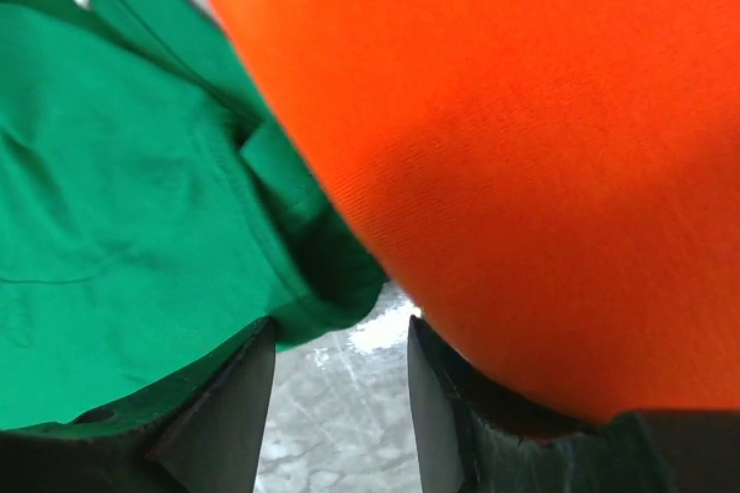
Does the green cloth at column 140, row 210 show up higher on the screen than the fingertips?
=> Yes.
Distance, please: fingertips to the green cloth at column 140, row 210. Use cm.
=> Roughly 8.3 cm.
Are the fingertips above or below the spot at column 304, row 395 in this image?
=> Above.
